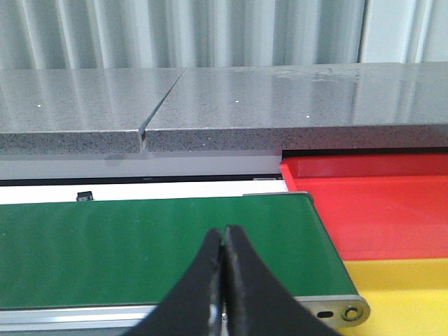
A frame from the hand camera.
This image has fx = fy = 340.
### How far does the red tray located at (381, 204) sit to either side of the jaws? (Unit: cm) No need to be exact.
22 cm to the right.

### In the direction the gripper is pointing, how far off is the red tray located at (381, 204)? (Unit: cm) No need to be exact.
Roughly 34 cm.

### Quick sanity check: is the yellow tray located at (404, 292) closer than 20 cm to the end effector tips? Answer yes or no.
No.

